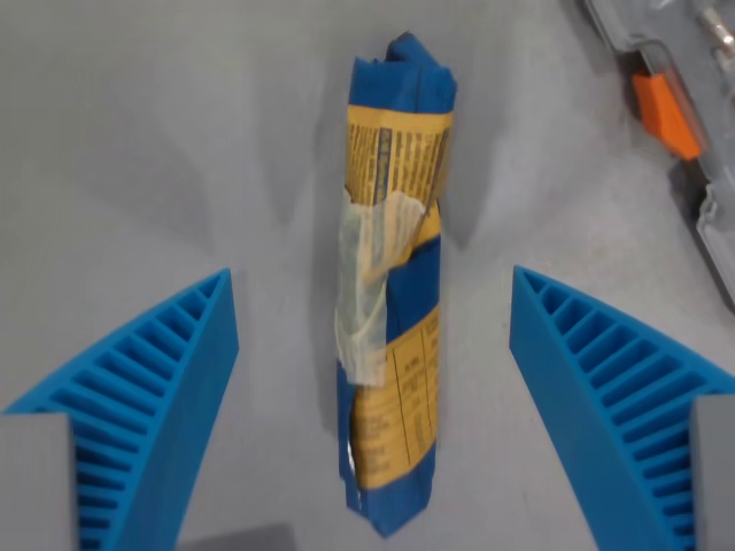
The z-distance from the camera to the point at [535, 47] is 20.4 cm.
The distance of the point at [299, 351] from the point at [295, 402] is about 2.1 cm.
As far as I can tell, the point at [299, 351] is 24.2 cm from the camera.
